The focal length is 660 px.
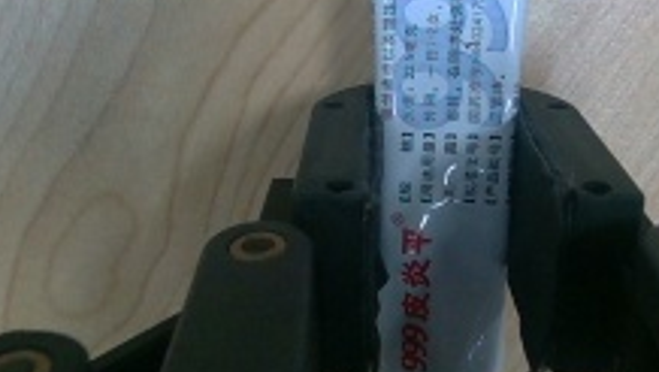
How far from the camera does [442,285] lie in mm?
89

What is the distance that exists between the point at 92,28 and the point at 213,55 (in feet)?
0.063

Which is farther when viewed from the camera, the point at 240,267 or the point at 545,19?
the point at 545,19

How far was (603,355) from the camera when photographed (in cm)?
7.9

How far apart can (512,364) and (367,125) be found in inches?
2.52

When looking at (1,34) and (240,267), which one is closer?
(240,267)

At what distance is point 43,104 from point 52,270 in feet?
0.098

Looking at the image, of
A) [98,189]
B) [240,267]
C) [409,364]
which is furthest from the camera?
[98,189]

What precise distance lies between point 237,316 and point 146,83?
0.184 ft

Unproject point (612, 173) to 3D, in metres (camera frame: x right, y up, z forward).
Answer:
(0.032, 0.001, 0.073)

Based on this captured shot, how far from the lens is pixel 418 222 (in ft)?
0.282

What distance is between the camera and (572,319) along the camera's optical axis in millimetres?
77

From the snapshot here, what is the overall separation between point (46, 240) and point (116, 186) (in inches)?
0.64

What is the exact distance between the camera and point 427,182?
0.084m

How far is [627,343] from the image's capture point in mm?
75

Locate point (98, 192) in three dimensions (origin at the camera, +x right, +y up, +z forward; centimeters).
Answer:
(-3.9, -0.1, 11.4)

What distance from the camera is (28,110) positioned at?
0.110 m

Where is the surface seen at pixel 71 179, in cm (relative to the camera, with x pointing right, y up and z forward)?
(-4.3, 0.1, 11.4)

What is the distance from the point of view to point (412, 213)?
8.6 cm

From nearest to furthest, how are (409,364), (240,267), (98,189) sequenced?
1. (240,267)
2. (409,364)
3. (98,189)

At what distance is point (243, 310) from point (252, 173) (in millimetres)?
50

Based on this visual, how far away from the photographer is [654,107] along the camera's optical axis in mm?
105
